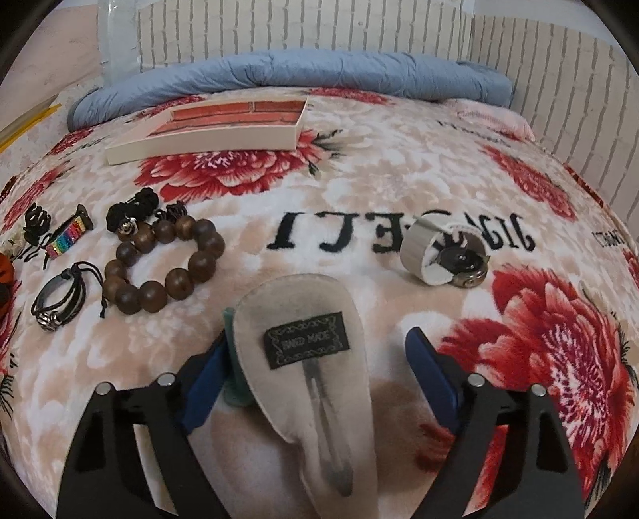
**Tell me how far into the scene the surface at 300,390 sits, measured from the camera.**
Around 86 mm

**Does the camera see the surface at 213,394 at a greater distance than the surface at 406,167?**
Nope

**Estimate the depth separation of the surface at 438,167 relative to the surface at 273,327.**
Around 204 mm

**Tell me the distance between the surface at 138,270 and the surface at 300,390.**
Around 152 mm

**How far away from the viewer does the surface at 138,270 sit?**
Around 150 mm

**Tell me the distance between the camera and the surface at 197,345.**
Around 111 mm

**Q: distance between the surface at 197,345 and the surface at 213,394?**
Around 38 mm

